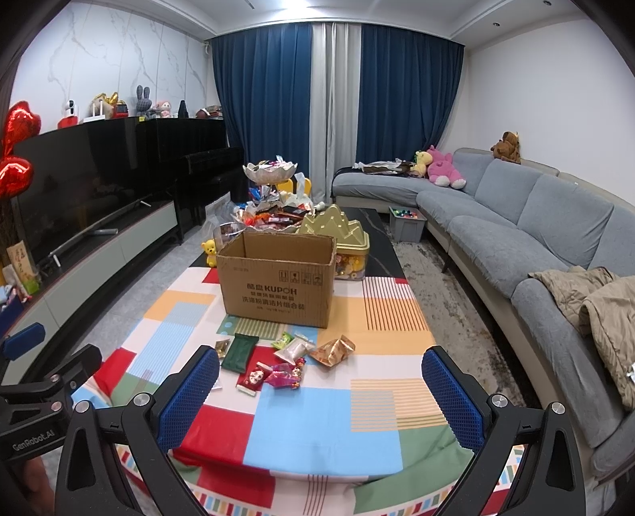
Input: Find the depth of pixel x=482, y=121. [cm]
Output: Maybe 195.8 centimetres.
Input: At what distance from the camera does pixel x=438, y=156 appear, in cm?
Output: It's roughly 231.6 centimetres from the lens.
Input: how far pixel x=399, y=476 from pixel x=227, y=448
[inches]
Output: Estimated: 9.6 inches.
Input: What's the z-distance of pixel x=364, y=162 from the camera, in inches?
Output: 105.6 inches or so.
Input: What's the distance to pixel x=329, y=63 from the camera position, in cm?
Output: Looks like 213.2 centimetres.
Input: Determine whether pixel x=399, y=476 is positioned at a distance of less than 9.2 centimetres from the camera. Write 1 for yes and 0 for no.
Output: 0
